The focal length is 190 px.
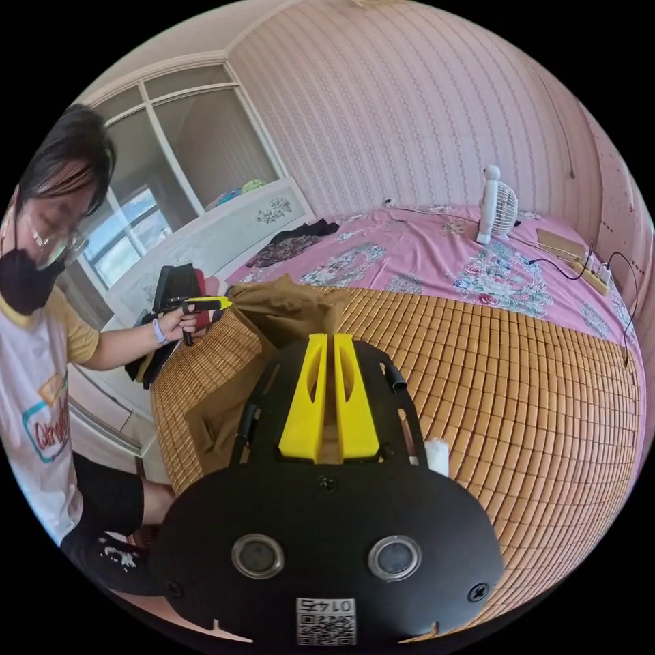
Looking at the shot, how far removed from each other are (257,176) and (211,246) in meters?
0.95

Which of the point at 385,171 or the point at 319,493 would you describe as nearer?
the point at 319,493

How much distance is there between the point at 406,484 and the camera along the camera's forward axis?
0.04m

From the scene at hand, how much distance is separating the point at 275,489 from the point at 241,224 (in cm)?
174.0

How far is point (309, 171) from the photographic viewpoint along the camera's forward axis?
133.0 cm

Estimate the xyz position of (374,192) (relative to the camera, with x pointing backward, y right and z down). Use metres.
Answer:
(-1.250, 0.379, -1.121)

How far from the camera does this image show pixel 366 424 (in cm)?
6.6

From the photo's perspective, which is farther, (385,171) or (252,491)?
(385,171)

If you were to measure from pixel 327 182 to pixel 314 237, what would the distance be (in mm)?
613

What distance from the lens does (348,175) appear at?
1.22m

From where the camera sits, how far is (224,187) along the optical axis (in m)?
1.35

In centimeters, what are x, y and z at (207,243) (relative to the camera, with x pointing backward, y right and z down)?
(-119.0, -90.5, -67.7)

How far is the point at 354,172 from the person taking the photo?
118.4cm

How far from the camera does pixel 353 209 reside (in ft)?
4.77

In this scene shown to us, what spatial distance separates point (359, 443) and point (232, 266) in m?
1.64

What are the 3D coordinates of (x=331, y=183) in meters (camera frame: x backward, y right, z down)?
(-1.344, 0.047, -1.277)

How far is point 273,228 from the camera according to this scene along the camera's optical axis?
1.54 meters

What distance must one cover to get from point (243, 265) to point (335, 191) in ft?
3.32

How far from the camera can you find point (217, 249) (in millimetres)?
1259

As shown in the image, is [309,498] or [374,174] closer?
[309,498]

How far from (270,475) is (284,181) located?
6.817 ft
